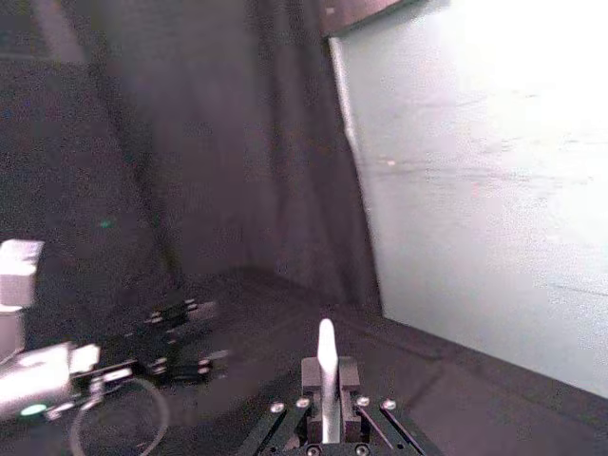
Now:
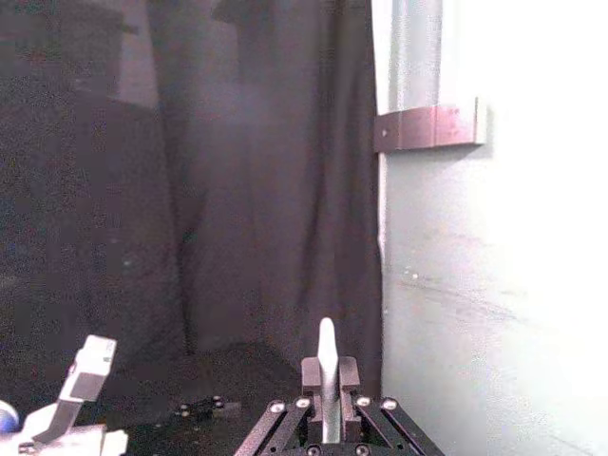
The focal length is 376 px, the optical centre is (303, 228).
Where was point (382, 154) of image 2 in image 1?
[331, 38]
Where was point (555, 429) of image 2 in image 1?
[550, 275]
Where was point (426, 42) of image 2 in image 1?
out of view
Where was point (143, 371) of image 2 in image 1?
[135, 313]
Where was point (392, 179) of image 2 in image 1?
[348, 62]
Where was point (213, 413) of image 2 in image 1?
[188, 316]
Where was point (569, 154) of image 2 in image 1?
out of view
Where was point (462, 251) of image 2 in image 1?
[433, 120]
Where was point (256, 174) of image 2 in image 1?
[202, 86]
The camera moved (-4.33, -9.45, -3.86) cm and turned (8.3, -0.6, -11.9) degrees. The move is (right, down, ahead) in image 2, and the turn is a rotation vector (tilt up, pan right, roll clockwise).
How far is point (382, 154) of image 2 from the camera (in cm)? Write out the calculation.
Same point in image 1: (331, 38)
Lens distortion: small
Without the rotation = (331, 38) rotated by (-8.3, 0.6, 11.9) degrees = (364, 111)
Disparity in y = 111 − 154 = -43 px
Pixels from centre = 111 − 228 = -117 px
Depth = (focal length × move down − pixels from centre × move ahead) / disparity = (376 × (-9.45) − (-117) × (-3.86)) / (-43) = (-3553.2 − 451.62) / (-43) = -4004.82 / (-43) = 93.1 cm
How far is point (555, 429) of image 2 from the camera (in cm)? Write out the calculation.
Same point in image 1: (550, 275)
Lens distortion: small
Without the rotation = (550, 275) rotated by (-8.3, 0.6, 11.9) degrees = (544, 385)
Disparity in y = 385 − 429 = -44 px
Pixels from centre = 385 − 228 = 157 px
Depth = (focal length × move down − pixels from centre × move ahead) / disparity = (376 × (-9.45) − 157 × (-3.86)) / (-44) = (-3553.2 − (-606.02)) / (-44) = -2947.18 / (-44) = 67.0 cm
